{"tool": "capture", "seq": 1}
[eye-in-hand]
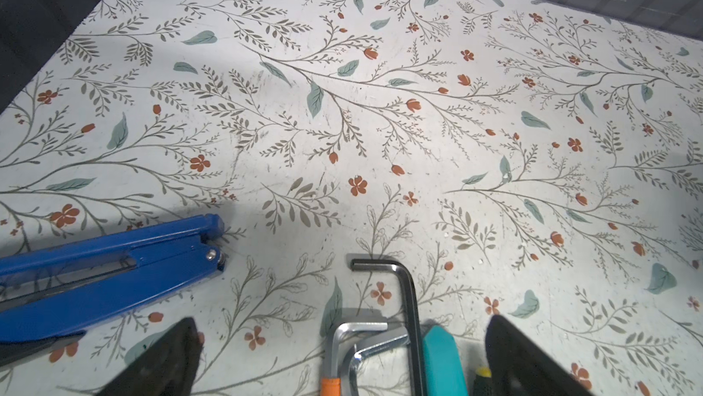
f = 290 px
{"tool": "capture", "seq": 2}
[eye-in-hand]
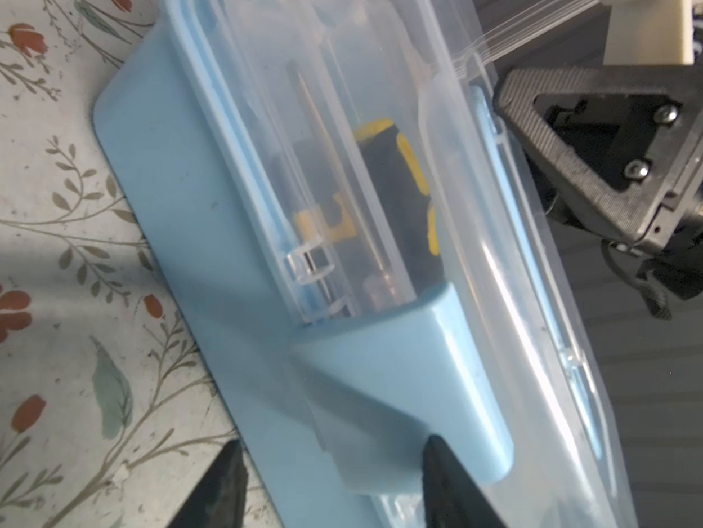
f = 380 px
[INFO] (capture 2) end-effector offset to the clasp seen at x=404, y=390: 1.9 centimetres right, 1.4 centimetres up, 0.8 centimetres forward
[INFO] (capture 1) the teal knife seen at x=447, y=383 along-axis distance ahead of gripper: 4.2 centimetres
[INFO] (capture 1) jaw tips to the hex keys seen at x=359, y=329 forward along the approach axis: 6.3 centimetres
